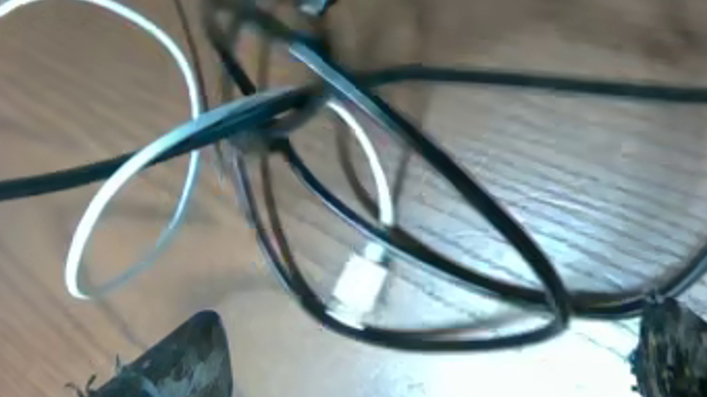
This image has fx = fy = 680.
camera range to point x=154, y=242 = 30.2 cm
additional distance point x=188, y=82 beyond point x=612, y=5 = 10.1 cm
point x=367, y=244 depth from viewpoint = 23.8 cm
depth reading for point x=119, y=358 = 32.5 cm
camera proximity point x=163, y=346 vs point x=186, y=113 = Point x=163, y=346
